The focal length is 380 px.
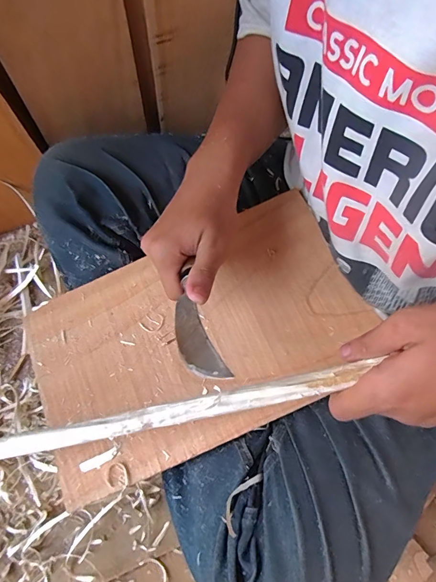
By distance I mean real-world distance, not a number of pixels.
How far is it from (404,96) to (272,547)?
32.3 centimetres

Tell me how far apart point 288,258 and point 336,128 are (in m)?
0.143

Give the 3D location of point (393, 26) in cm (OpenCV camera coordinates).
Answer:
(9.4, -14.2, 20.1)

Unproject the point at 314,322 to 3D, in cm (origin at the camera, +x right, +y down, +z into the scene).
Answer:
(9.2, 3.0, 35.7)

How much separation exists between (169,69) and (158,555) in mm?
599

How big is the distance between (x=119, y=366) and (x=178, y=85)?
34.7cm

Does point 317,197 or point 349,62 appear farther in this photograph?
point 317,197

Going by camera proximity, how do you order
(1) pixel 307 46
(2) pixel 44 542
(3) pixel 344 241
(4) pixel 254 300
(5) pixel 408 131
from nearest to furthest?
1. (5) pixel 408 131
2. (1) pixel 307 46
3. (3) pixel 344 241
4. (4) pixel 254 300
5. (2) pixel 44 542

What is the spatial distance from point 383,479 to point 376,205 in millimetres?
229

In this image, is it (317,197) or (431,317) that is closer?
(431,317)

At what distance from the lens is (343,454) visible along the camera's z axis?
324 millimetres

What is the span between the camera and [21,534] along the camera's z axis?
0.475 metres

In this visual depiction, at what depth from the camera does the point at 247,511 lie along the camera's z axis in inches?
11.97

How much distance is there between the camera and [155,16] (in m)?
0.383

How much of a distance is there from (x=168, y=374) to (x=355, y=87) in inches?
10.90

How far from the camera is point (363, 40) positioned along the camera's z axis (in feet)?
0.722

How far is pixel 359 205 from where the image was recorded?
29.3 centimetres

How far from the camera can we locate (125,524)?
48.7 centimetres

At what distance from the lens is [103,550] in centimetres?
47.8

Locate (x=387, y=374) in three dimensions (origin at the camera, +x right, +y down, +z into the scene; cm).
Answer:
(10.2, 5.0, 22.6)

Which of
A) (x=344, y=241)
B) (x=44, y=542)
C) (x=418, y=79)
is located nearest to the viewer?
(x=418, y=79)

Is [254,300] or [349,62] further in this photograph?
[254,300]

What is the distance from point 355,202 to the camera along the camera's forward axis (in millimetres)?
294
